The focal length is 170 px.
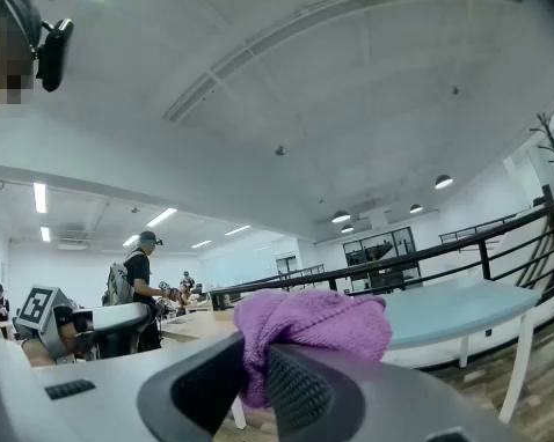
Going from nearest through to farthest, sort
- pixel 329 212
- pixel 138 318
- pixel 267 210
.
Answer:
pixel 138 318
pixel 267 210
pixel 329 212

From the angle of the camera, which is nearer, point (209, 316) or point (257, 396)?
point (257, 396)

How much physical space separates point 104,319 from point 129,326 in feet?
0.104

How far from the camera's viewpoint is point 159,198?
185.7 cm

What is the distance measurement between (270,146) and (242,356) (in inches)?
147.64

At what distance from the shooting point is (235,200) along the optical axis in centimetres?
313.9

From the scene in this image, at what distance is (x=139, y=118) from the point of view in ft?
5.818

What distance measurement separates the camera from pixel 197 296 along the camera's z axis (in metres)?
2.909

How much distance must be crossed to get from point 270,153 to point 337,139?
144.8 cm

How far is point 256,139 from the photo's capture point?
10.599 ft

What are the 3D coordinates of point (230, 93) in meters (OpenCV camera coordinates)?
(-0.623, -1.895, 2.259)

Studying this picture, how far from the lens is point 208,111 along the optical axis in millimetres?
2430

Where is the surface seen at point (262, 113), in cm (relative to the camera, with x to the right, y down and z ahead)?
(-20.2, -180.0, 275.4)

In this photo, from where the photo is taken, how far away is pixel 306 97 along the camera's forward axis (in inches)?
103.05

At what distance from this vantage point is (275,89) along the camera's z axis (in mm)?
2393

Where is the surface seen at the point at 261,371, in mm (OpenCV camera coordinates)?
(-7, 92, 83)

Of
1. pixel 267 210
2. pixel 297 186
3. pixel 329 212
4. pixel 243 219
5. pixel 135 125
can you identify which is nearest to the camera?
pixel 135 125

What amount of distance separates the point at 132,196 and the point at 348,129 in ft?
12.656

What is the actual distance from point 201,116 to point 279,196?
2.764m

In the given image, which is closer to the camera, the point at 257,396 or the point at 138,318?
the point at 257,396

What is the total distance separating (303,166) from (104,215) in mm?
5480

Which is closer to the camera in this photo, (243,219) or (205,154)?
(205,154)

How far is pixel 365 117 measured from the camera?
310.2cm
